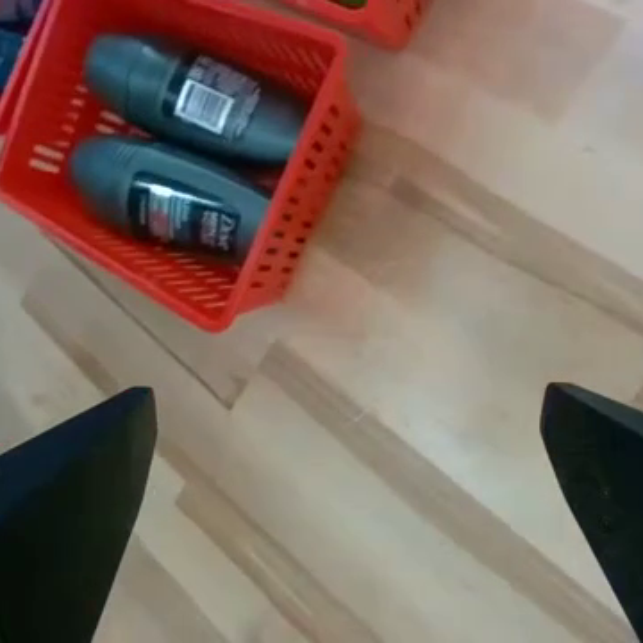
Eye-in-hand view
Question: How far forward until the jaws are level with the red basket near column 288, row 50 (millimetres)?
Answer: 145 millimetres

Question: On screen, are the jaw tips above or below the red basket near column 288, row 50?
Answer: below

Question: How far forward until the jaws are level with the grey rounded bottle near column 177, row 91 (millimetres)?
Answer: 168 millimetres

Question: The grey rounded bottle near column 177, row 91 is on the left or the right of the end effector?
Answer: left

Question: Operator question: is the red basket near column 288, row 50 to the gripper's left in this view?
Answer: yes

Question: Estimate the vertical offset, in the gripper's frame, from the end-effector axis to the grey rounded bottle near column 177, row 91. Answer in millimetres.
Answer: 60 millimetres up

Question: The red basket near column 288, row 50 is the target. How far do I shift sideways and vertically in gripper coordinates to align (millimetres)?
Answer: 18 millimetres left and 74 millimetres up

